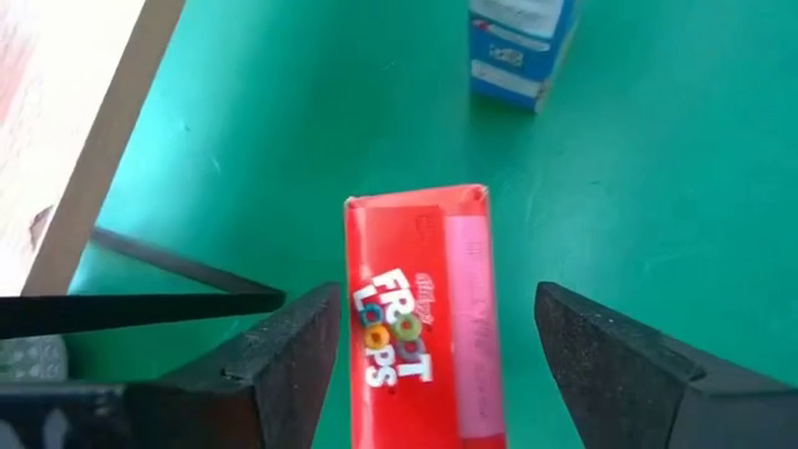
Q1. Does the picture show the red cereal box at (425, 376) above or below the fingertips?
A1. below

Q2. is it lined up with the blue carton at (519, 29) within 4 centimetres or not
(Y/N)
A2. N

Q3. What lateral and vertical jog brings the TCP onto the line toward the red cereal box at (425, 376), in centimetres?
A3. left by 0.4 centimetres; down by 1.3 centimetres

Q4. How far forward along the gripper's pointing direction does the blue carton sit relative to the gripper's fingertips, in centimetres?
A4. 8.0 centimetres

